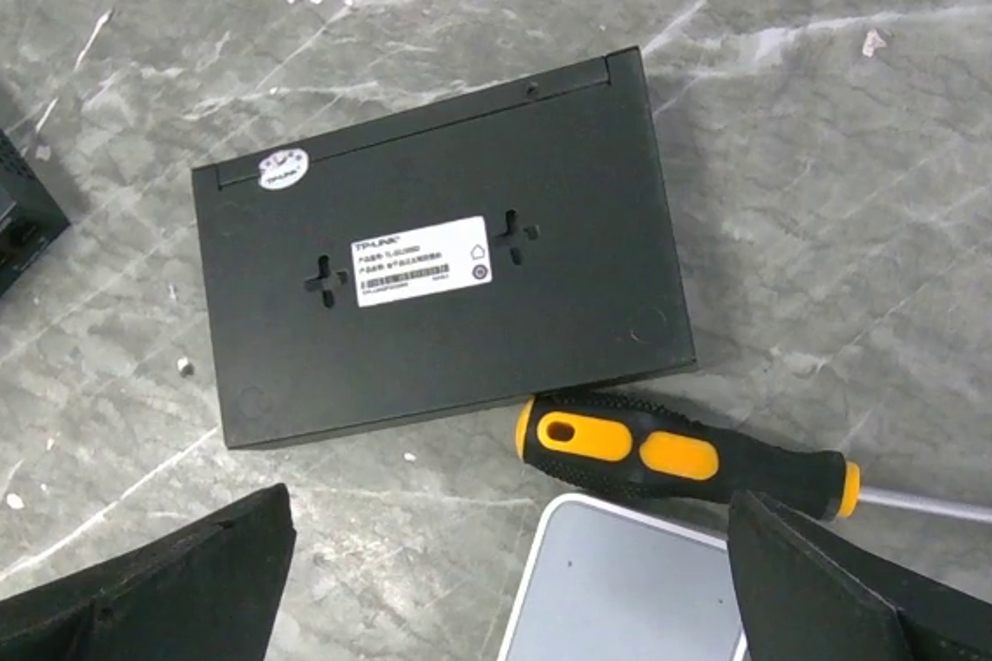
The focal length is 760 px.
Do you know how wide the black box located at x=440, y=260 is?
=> 99 mm.
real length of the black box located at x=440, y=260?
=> 156 mm.
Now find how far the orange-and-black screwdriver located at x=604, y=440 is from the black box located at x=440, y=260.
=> 78 mm.
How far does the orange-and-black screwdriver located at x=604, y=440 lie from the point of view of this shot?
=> 224 mm.
